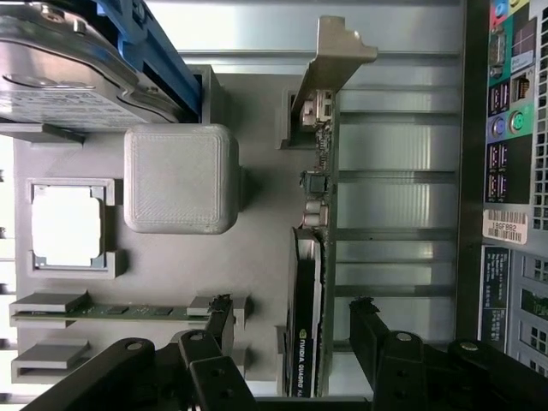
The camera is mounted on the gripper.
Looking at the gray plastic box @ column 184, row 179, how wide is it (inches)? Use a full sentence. For the gray plastic box @ column 184, row 179, the width is 1.2 inches.
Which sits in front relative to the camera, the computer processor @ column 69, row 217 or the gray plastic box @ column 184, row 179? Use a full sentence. Weighing the computer processor @ column 69, row 217 against the gray plastic box @ column 184, row 179 for camera distance, the nearer is the gray plastic box.
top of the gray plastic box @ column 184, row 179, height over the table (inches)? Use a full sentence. Measured up from the table, the highest point of the gray plastic box @ column 184, row 179 is at 5.6 inches.
